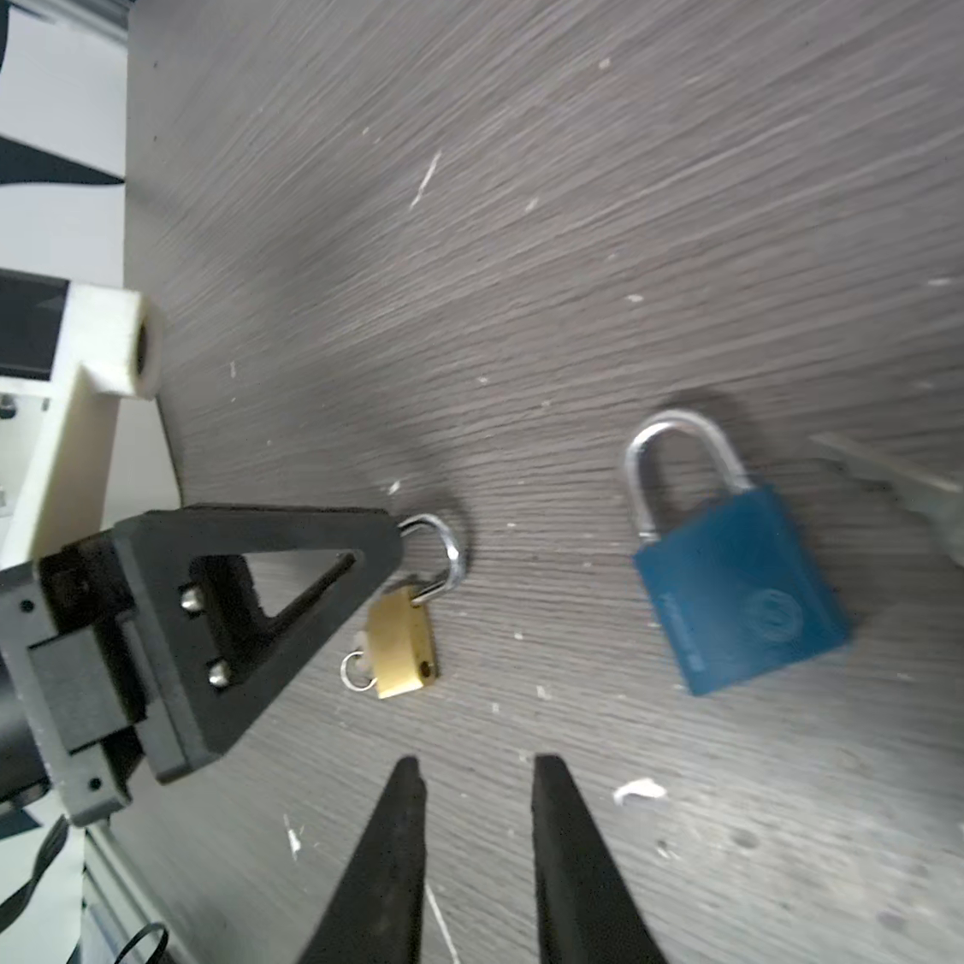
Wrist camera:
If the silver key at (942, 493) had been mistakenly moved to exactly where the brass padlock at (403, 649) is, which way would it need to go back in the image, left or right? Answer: right
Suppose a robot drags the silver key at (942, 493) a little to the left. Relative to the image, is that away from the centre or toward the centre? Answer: toward the centre
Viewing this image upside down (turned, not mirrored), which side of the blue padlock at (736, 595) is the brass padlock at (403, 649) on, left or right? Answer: right
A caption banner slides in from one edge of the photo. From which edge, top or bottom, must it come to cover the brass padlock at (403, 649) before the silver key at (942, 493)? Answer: bottom
